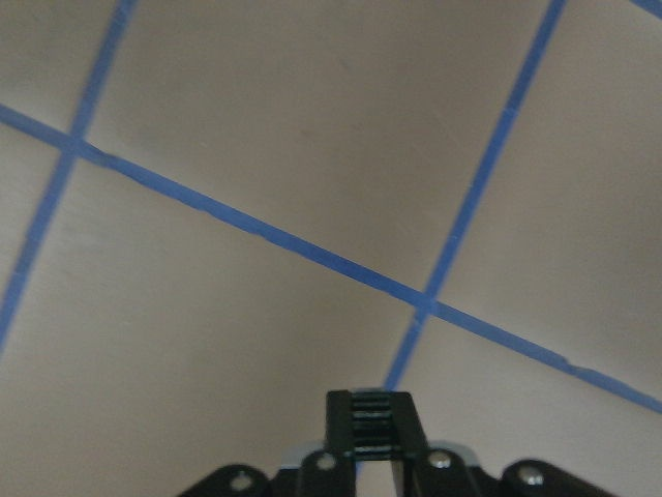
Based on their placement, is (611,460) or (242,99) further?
(611,460)

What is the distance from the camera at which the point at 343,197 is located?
30.3 cm

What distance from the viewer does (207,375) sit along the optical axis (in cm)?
30.9

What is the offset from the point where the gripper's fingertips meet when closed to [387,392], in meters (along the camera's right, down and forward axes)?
(0.007, -0.008, 0.005)

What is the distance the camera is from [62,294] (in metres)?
0.302

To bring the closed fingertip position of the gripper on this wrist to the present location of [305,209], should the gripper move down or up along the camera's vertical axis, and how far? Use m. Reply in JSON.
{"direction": "up", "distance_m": 0.082}

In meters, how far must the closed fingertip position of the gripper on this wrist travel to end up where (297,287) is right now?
0.154

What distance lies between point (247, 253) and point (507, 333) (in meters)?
0.176

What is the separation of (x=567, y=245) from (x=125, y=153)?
0.285 metres

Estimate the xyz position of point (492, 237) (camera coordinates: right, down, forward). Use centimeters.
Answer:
(10.2, -0.7, 30.8)

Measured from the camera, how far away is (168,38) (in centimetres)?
29.1

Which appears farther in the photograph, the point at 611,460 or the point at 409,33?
the point at 611,460

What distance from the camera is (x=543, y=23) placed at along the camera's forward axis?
0.298m

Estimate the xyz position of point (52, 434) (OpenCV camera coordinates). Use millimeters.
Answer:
(-181, 120, 309)

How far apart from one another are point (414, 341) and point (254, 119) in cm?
17.3

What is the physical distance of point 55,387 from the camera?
1.005 ft

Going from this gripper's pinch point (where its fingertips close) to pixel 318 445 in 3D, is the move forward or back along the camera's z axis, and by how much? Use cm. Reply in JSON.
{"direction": "back", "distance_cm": 3.5}

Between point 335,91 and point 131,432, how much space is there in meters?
0.253

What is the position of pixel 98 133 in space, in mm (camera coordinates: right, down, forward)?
(-144, -71, 295)

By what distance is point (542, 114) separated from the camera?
0.993ft

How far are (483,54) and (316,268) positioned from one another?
0.556ft

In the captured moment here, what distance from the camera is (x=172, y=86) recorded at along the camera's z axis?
294 millimetres

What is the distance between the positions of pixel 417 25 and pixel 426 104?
48 mm

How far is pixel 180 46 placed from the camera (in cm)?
29.2
